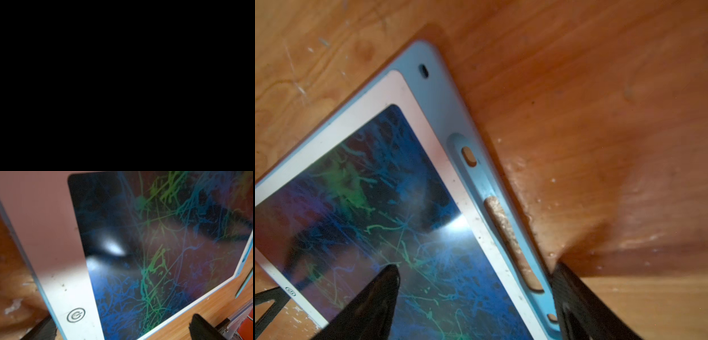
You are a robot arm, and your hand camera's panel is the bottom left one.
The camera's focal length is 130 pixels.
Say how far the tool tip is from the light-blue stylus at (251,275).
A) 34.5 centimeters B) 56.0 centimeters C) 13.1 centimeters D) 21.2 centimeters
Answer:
A)
